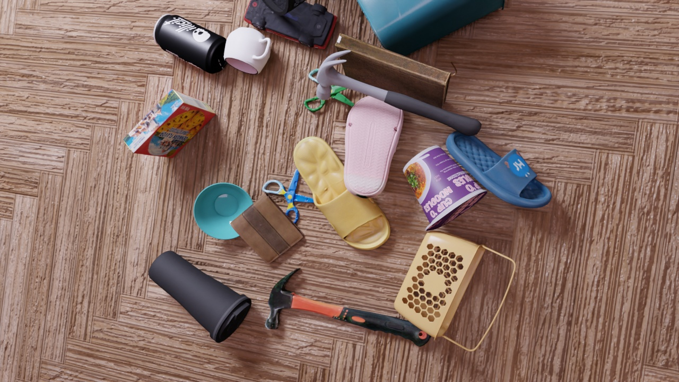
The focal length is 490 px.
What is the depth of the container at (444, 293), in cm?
88.2
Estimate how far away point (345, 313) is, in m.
0.957
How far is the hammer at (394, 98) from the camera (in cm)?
88.0
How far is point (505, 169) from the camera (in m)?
0.850
